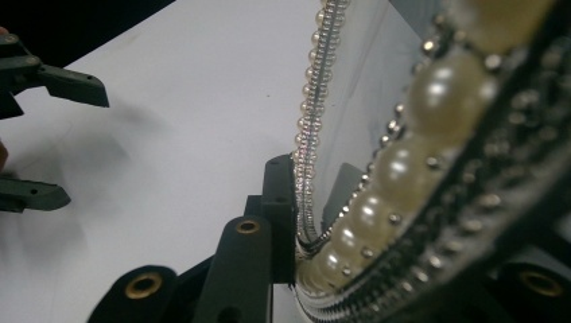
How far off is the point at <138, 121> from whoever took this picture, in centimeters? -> 25.0cm or so.
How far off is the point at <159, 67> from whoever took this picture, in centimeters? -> 30.4cm or so.
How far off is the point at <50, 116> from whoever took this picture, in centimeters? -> 29.8cm or so.
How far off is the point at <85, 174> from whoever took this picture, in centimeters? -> 22.4cm or so.
